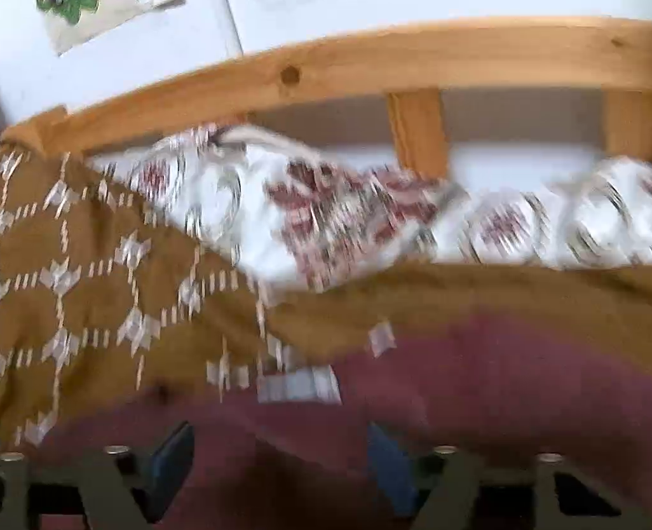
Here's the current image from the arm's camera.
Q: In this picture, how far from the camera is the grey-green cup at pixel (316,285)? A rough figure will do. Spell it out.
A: not in the image
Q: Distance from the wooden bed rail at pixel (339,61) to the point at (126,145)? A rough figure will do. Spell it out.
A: thirty-one centimetres
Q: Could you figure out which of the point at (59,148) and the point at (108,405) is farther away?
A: the point at (59,148)
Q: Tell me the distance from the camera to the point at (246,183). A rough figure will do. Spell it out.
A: forty-three centimetres
